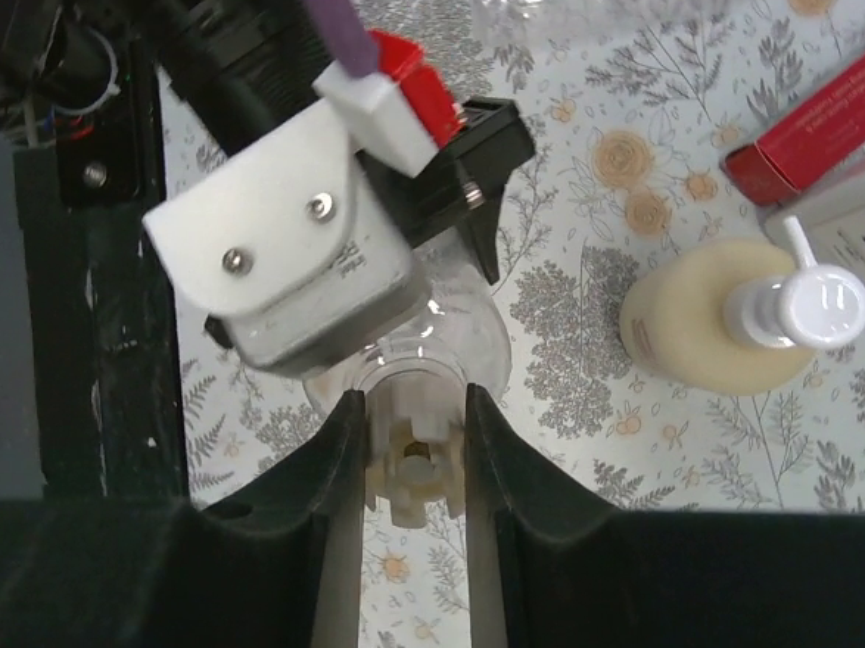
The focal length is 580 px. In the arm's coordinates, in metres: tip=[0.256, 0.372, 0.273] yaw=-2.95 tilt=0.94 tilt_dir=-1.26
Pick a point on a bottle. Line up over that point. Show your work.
Bottle: at (730, 320)
Where the gripper would land: (419, 400)
Gap right in the picture ≈ 0.115 m
Gap up in the picture ≈ 0.028 m
Picture right, in the arm's axes = (cos(yaw), sin(yaw)) = (cos(-2.95), sin(-2.95)) = (-0.982, -0.190)
Picture up, in the arm's axes = (-sin(yaw), cos(yaw)) = (0.190, -0.982)
Move = gap right × picture right + gap up × picture up = 0.115 × (-0.982, -0.190) + 0.028 × (0.190, -0.982) = (-0.108, -0.049) m
Goal = tip + move = (0.256, 0.372) + (-0.108, -0.049) = (0.148, 0.323) m
Distance to move = √((-0.108)² + (-0.049)²) = 0.119 m
Lined up before moving (within 0.02 m)? 0.119 ≥ 0.02, so no
